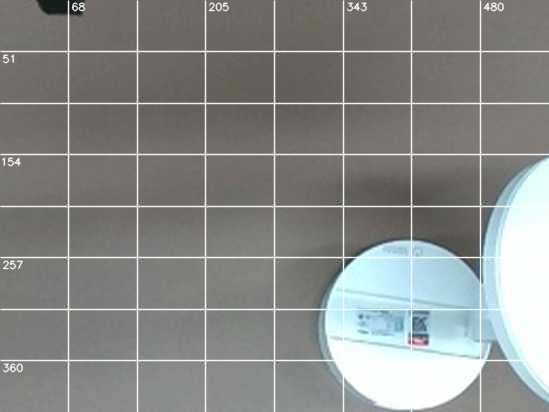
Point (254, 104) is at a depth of 624 mm.
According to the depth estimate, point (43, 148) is 605 mm from the camera.
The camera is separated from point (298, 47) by 637 mm.
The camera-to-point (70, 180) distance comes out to 601 mm.
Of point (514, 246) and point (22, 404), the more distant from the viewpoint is point (22, 404).
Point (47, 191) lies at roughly 598 mm from the camera.
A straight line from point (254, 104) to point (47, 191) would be 165 mm long.
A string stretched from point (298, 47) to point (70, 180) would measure 198 mm.
